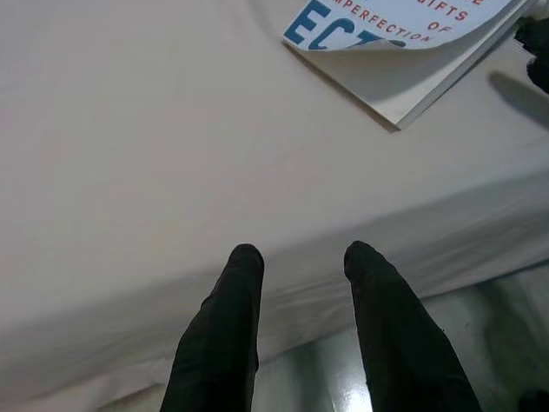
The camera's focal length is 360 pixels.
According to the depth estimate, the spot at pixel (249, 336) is 3 inches from the camera.
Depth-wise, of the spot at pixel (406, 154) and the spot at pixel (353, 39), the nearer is the spot at pixel (406, 154).
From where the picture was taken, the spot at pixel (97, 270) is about 10 inches away.
